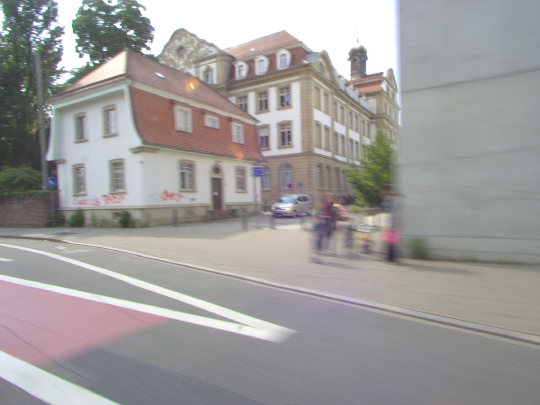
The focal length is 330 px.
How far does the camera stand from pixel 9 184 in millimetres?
25392

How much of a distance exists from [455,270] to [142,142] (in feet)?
53.6

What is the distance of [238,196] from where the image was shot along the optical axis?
1011 inches

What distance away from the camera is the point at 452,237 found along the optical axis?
7.23 m

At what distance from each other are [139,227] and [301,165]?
22.4 metres

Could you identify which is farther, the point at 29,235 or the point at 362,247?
the point at 29,235

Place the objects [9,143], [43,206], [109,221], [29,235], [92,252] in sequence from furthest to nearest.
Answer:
[9,143] → [43,206] → [109,221] → [29,235] → [92,252]

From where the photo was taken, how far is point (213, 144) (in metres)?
23.3

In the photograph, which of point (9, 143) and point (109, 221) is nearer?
point (109, 221)

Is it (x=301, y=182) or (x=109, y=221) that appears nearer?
(x=109, y=221)

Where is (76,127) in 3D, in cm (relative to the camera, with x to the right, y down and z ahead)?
(-1246, -468, 2223)

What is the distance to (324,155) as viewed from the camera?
129ft

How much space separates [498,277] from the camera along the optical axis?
5.78 meters

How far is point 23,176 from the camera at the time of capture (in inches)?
1012

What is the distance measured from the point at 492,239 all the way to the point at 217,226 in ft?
41.1

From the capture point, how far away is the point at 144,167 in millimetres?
18752

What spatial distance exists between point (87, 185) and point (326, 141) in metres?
27.5

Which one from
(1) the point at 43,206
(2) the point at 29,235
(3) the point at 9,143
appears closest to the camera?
(2) the point at 29,235

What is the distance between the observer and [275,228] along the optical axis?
1456 centimetres

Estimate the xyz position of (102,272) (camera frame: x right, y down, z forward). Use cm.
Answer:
(-380, 154, 776)

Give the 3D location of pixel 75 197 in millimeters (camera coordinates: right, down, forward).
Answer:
(-12657, -297, 22479)

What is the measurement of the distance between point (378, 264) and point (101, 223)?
18457 millimetres

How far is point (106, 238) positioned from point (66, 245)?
1.60 meters
